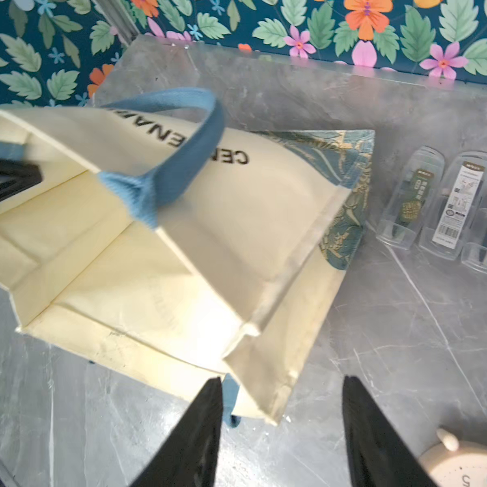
Q1. Measured only along the gripper's pointing direction, how far away from the fingertips is the canvas bag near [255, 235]?
A1. Around 0.083 meters

Q2. Measured only along the gripper's pointing direction, how far away from the fingertips is the blue strap handle near [147, 191]?
A2. Around 0.060 meters

Q3. Camera view: the blue strap handle near [147, 191] left or right of the gripper?
A3. Left

Q4. Could you work out how far sideways the hand has to go to line up with the canvas bag?
A4. 0.011 meters left

